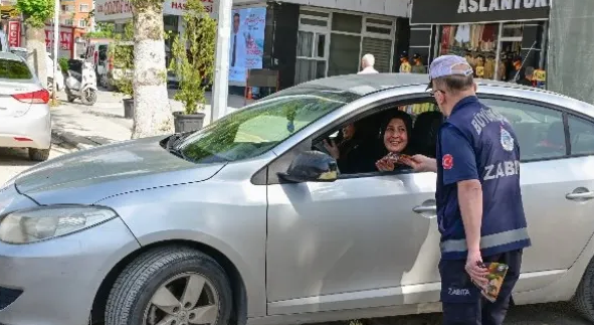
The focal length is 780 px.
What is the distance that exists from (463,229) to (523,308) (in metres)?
2.34

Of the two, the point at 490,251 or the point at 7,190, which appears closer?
the point at 490,251

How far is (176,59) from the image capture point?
42.6 feet

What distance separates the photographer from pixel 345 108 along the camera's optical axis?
423 cm

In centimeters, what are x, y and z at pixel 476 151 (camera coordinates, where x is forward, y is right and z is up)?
(320, 74, 5)

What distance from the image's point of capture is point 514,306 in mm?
5091

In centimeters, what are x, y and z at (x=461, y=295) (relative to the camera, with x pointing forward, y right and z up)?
(328, 69, -56)

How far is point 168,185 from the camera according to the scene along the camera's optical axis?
3872 mm

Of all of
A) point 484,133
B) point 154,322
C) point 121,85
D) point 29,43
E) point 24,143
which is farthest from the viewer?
point 29,43

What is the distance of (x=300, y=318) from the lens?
412cm

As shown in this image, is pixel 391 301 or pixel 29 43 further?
pixel 29 43

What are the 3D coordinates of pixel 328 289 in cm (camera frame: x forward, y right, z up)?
(410, 16, -67)

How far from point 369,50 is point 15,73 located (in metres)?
19.5

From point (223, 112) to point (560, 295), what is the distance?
267 inches

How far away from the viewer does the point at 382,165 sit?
14.0 feet

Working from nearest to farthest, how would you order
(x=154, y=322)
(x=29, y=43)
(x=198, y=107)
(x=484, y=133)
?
(x=484, y=133), (x=154, y=322), (x=198, y=107), (x=29, y=43)

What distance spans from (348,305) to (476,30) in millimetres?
15148

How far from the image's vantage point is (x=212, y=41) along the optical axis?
42.7 ft

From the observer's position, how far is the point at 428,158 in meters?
4.11

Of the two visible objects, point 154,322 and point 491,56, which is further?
point 491,56

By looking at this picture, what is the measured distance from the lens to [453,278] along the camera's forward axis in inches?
130

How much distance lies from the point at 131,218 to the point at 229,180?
0.53 metres

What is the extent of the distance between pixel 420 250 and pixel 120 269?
1.58 meters
